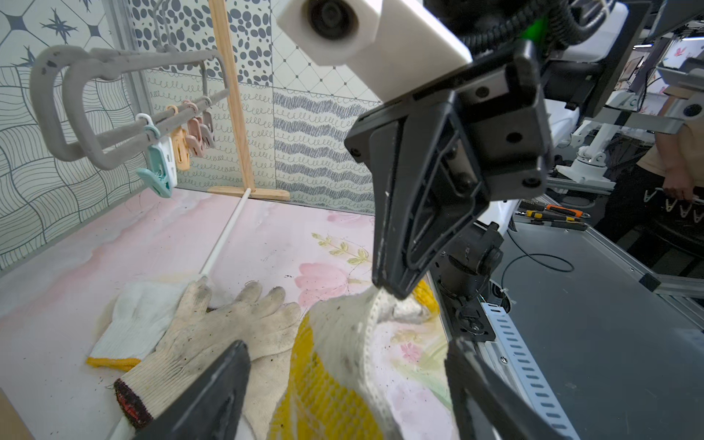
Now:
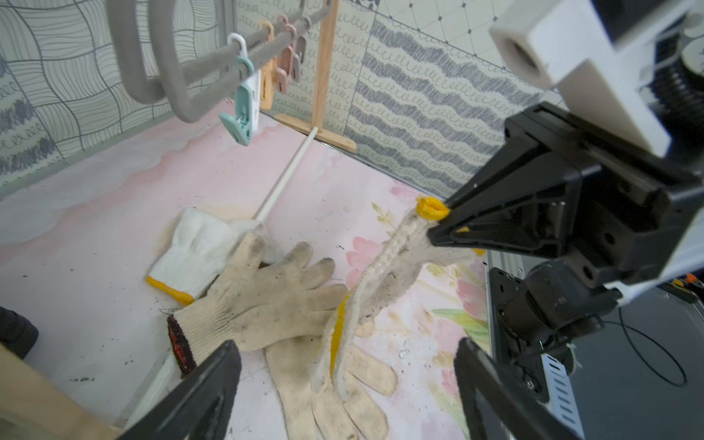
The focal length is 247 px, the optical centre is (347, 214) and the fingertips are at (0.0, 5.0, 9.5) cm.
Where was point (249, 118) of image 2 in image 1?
[166, 173]
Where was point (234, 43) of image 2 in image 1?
[141, 119]
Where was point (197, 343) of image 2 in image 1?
[150, 396]
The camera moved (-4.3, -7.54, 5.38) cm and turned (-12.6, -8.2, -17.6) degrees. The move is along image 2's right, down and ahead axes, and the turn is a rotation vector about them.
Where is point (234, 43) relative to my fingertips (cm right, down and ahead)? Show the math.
In image 1: (141, 119)
Lens distortion: small
Without the rotation = (141, 119) rotated by (12.6, 8.2, 17.6) degrees = (218, 6)
Disparity in y = 6 - 43 = -37 px
Pixels from centre = 6 - 214 = -208 px
Depth = (focal length * move down - pixels from centre * move ahead) / disparity = (247 * (-7.54) - (-208) * 5.38) / (-37) = (-1862.38 - (-1119.04)) / (-37) = -743.34 / (-37) = 20.1 cm
Right of the camera ≈ -9.2 cm
Down from the camera ≈ -13.1 cm
Offset = (right, down, depth) - fingertips = (-9.2, -13.1, 20.1) - (0.0, 5.0, 9.5) = (-9.2, -18.1, 10.6) cm
If I closed now, would that point be between the fingertips? no
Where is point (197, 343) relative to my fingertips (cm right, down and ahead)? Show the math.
In image 1: (150, 396)
Lens distortion: small
Without the rotation = (150, 396) rotated by (12.6, 8.2, 17.6) degrees = (188, 263)
Disparity in y = 263 - 343 = -80 px
Pixels from centre = 263 - 214 = 49 px
Depth = (focal length * move down - pixels from centre * move ahead) / disparity = (247 * (-7.54) - 49 * 5.38) / (-80) = (-1862.38 - 263.62) / (-80) = -2126 / (-80) = 26.6 cm
Right of the camera ≈ -16.2 cm
Down from the camera ≈ 13.1 cm
Offset = (right, down, depth) - fingertips = (-16.2, 13.1, 26.6) - (0.0, 5.0, 9.5) = (-16.2, 8.1, 17.1) cm
If I closed now, would that point be between the fingertips? no
